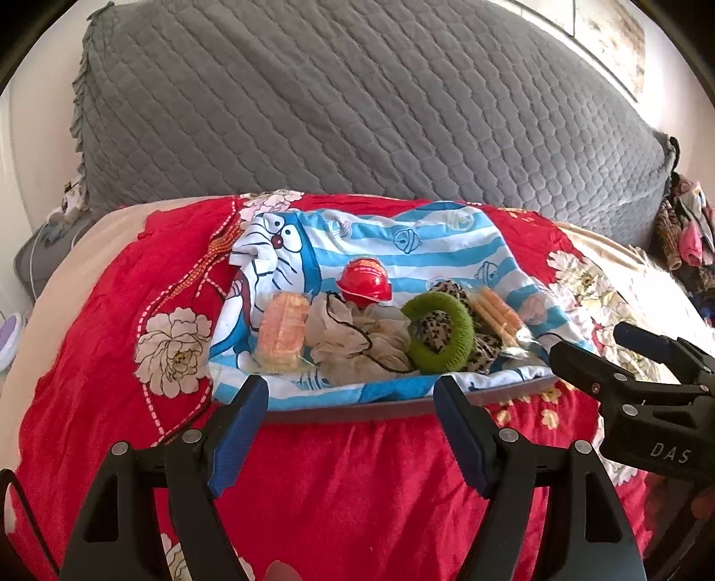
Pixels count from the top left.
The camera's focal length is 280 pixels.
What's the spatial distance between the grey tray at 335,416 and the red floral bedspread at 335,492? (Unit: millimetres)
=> Best guess: 57 millimetres.
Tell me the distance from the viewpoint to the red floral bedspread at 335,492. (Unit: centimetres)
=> Its depth is about 16.0 centimetres.
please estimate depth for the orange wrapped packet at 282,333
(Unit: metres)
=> It's about 0.208 metres away.
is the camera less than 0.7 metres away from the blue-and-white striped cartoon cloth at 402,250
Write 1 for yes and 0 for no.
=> 1
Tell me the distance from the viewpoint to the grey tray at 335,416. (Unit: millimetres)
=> Around 184 millimetres.
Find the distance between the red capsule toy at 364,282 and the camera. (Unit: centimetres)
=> Somewhere near 24.5 centimetres.
